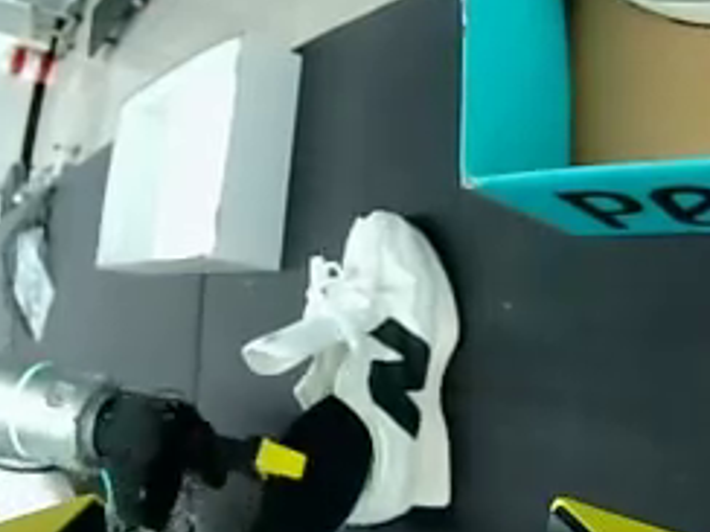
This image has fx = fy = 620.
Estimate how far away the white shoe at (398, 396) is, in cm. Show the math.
Real size ≈ 22.8 cm
Edge pixels: (312, 264), (449, 473)
Apparent size = √((449 - 312)² + (473 - 264)²) = 250 px
Distance from the camera = focal length × real size / apparent size = 620 × 22.8 / 250 = 56.5 cm
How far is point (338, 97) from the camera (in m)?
0.716
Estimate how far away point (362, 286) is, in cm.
54.9
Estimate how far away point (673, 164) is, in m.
0.273
